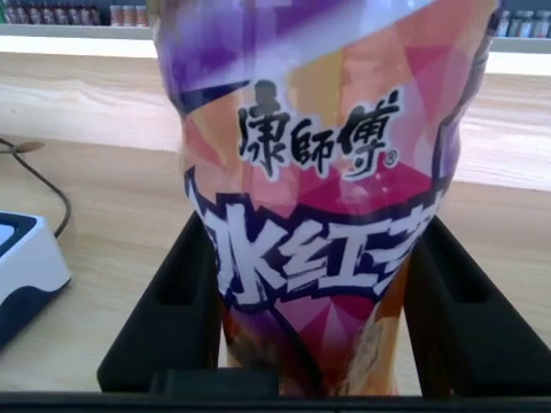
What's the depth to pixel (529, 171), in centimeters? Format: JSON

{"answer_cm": 43}

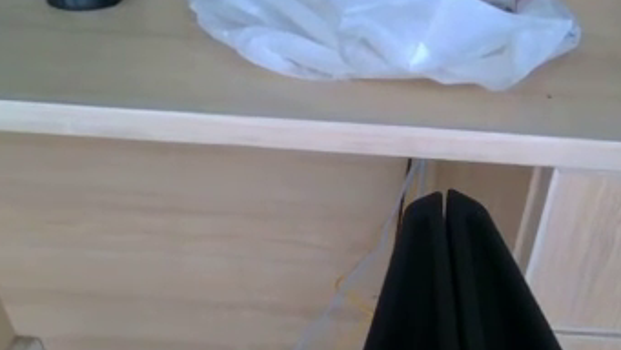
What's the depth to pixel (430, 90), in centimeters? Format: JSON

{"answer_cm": 36}

